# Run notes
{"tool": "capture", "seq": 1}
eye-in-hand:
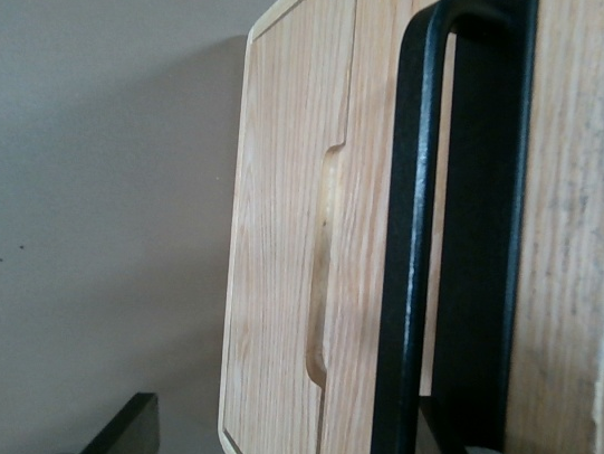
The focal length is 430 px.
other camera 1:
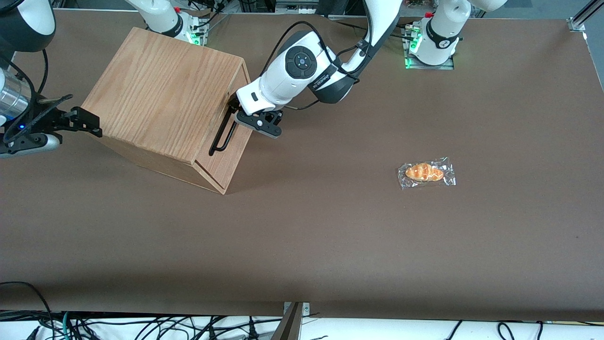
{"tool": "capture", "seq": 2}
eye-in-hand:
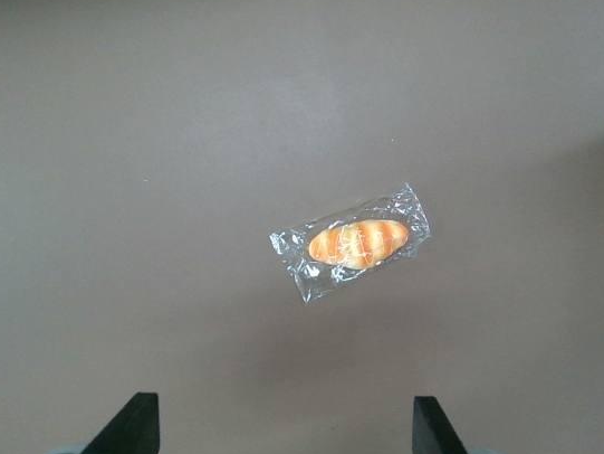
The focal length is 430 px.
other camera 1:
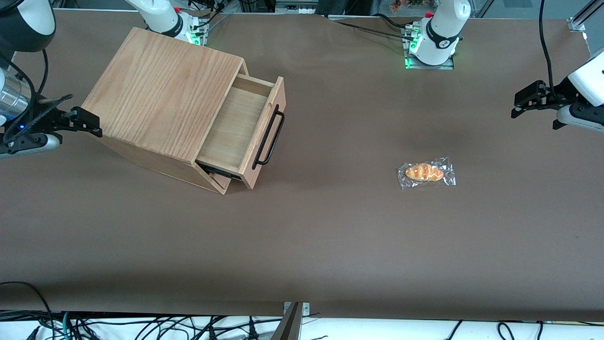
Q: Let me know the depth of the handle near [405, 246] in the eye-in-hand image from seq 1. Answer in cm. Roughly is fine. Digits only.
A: 12
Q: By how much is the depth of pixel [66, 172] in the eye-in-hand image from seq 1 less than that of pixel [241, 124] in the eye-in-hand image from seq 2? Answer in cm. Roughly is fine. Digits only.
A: 30
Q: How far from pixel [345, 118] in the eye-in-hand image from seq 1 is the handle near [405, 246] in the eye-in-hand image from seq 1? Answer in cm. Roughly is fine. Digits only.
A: 11
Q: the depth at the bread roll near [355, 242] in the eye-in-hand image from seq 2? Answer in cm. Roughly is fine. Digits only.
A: 59
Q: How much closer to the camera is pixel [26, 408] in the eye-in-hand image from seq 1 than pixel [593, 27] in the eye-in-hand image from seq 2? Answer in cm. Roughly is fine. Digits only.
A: 28
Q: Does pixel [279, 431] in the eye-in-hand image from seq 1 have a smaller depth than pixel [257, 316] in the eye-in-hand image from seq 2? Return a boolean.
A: true
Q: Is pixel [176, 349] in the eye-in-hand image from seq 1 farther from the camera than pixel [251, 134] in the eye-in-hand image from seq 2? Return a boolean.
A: false
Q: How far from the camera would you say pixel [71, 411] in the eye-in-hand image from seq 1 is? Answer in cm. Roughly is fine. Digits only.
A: 31
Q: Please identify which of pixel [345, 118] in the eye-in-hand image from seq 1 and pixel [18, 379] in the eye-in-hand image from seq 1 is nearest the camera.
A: pixel [345, 118] in the eye-in-hand image from seq 1
